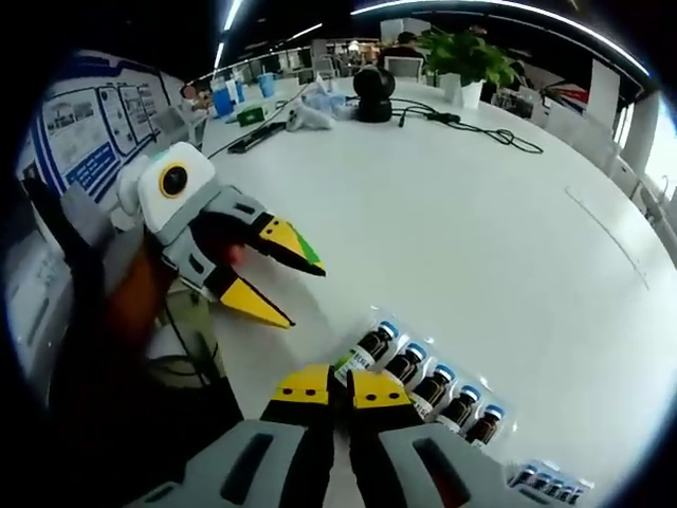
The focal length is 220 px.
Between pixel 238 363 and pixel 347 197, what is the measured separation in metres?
0.212

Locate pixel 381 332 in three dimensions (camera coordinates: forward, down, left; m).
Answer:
(0.137, 0.048, -0.021)

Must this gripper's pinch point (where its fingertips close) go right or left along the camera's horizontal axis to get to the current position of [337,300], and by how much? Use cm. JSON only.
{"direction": "left", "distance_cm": 2.0}

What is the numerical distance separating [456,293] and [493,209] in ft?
0.476

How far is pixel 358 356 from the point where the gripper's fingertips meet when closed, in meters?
0.007

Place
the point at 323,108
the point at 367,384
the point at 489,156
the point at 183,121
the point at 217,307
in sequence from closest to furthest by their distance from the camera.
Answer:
the point at 367,384
the point at 217,307
the point at 489,156
the point at 323,108
the point at 183,121

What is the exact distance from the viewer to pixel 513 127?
483 mm

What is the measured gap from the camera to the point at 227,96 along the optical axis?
2.377ft

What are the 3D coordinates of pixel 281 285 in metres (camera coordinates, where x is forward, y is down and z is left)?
(0.191, 0.023, 0.059)

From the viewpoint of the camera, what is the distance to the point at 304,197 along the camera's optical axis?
269mm

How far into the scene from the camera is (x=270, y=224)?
155 mm

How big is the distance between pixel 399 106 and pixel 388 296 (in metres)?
0.626

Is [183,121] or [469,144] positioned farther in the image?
[183,121]

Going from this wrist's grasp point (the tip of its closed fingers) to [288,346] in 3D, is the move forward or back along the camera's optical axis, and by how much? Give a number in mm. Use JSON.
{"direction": "forward", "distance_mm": 28}

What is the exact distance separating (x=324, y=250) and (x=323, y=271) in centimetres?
6.9

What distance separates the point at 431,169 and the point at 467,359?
0.260 m

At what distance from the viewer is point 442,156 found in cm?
32.1

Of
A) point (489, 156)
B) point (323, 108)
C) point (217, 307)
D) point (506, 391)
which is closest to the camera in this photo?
point (506, 391)

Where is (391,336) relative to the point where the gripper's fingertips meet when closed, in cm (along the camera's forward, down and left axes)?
(0.8, -0.6, -1.6)

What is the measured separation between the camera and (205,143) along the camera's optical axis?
53.5cm

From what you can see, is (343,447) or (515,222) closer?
(343,447)

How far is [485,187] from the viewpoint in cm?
26.3

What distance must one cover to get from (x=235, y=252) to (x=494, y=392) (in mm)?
232

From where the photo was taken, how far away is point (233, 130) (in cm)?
56.0

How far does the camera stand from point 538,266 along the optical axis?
177 mm

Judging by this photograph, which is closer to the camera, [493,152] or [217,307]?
[217,307]

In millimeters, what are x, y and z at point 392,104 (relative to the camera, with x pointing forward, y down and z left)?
(566, -484, -138)
